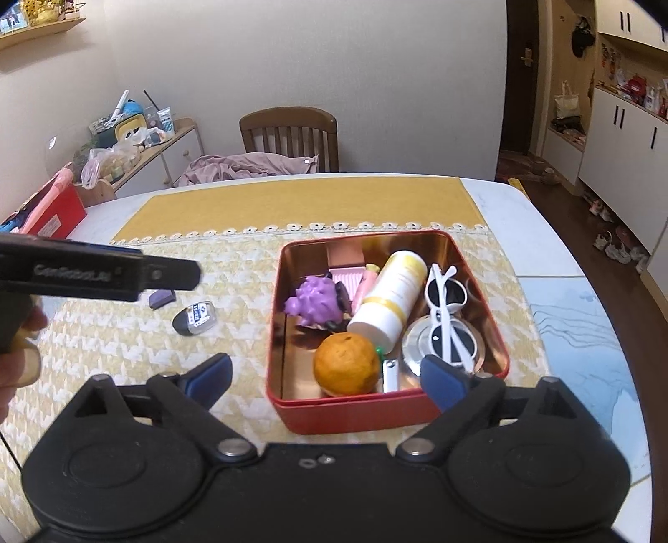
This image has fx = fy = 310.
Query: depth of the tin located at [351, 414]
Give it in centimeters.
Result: 21.1 cm.
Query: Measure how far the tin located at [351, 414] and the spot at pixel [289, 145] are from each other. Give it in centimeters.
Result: 114.0 cm.
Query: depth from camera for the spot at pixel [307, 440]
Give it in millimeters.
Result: 237 mm.
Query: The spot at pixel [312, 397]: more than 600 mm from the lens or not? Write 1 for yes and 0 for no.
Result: 0
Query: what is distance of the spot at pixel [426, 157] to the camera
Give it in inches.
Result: 46.1 in.
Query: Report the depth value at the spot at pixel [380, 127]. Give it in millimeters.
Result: 1104 mm.
